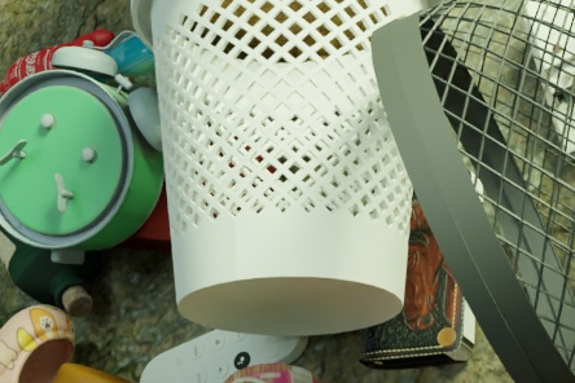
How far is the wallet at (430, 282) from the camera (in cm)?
74.2
